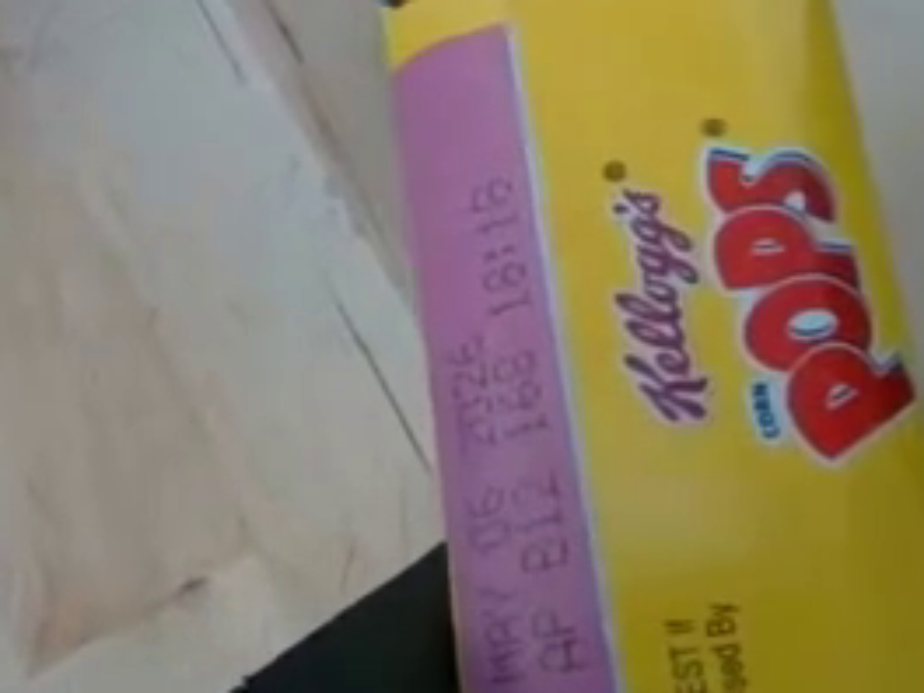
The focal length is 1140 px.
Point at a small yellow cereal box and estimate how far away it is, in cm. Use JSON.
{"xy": [729, 684], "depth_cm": 8.0}
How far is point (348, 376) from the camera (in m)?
0.218
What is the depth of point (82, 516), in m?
0.209
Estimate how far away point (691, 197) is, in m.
0.092
